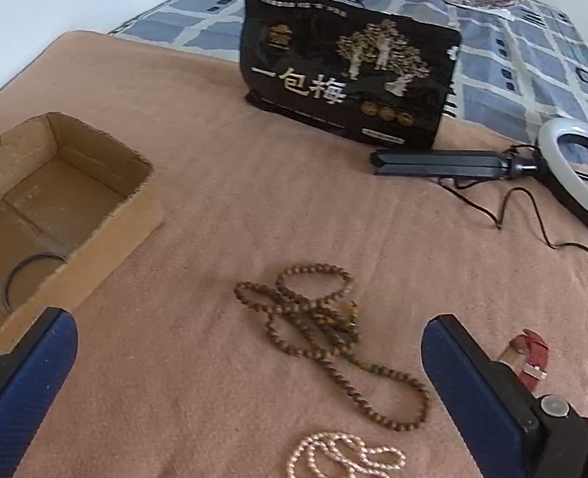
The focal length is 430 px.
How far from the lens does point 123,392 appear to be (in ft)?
0.876

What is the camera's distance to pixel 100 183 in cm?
38.1

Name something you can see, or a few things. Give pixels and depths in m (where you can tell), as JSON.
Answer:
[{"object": "dark bangle", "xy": [32, 272]}, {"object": "cardboard box", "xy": [132, 220], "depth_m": 0.312}, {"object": "pearl strand", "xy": [342, 461]}, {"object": "red watch", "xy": [531, 351], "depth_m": 0.259}, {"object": "brown bead necklace", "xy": [325, 330]}]

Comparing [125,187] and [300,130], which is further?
[300,130]

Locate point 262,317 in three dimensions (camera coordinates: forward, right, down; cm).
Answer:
(32.0, -2.3, 6.0)

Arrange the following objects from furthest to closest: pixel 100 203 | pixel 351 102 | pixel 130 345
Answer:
pixel 351 102 → pixel 100 203 → pixel 130 345

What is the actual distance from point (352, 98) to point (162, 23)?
0.444 metres

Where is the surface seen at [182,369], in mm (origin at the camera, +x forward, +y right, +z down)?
(285, -77, 94)

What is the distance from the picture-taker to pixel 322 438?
26.5cm

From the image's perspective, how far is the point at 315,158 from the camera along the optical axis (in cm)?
44.3

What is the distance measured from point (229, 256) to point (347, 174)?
0.158 meters

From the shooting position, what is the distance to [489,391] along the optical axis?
0.081m

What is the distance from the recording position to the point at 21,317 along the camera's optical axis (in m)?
0.233

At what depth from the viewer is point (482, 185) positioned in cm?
44.3

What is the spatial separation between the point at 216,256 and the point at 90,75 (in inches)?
14.14

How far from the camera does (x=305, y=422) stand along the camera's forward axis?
271mm

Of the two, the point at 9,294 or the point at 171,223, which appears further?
the point at 171,223

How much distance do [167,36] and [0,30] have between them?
287mm
